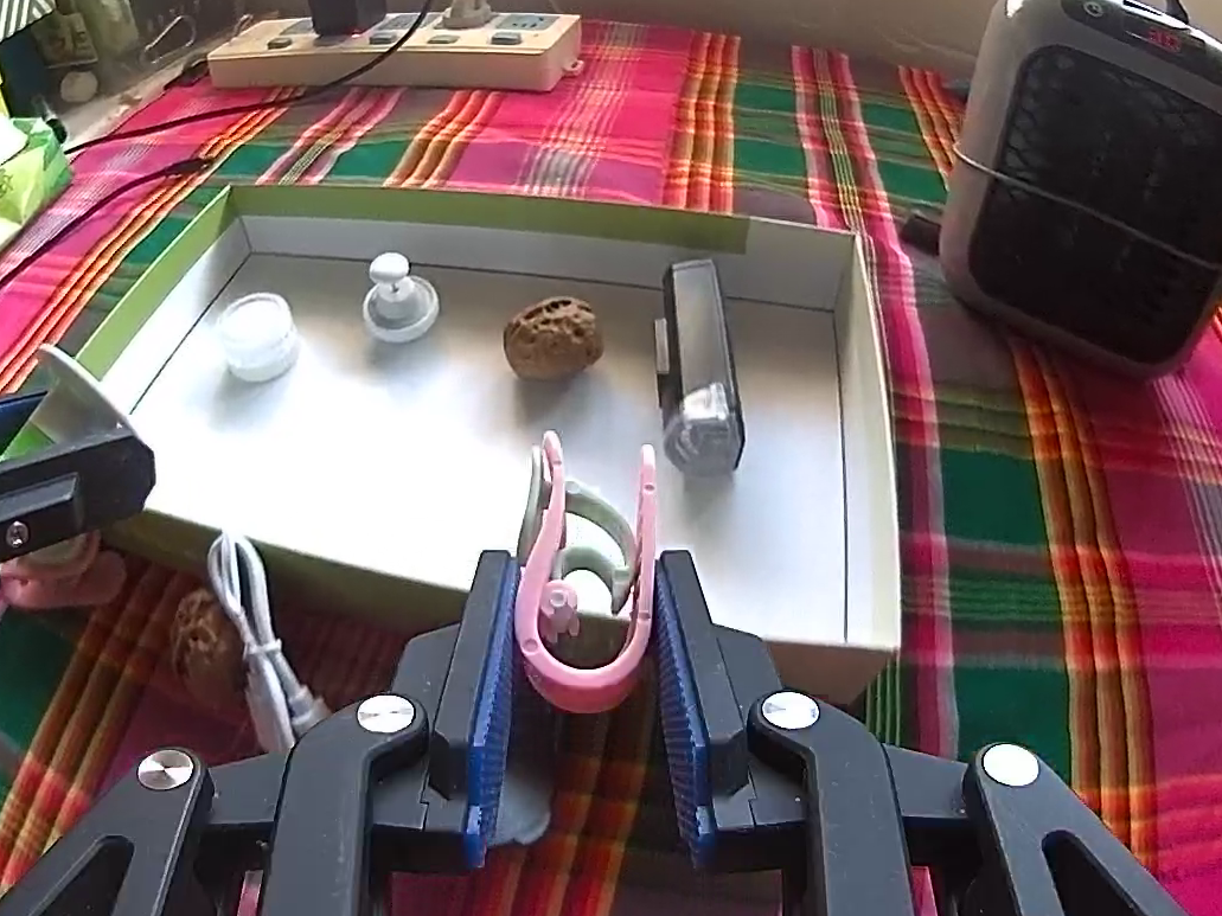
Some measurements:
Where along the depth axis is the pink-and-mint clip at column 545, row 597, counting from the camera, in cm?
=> 10.6 centimeters
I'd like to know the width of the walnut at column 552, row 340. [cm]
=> 2.9 centimeters
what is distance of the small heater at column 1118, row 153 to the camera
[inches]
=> 6.9 inches
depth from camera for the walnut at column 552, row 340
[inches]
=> 8.3 inches
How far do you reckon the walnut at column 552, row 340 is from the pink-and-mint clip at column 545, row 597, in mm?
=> 115 millimeters
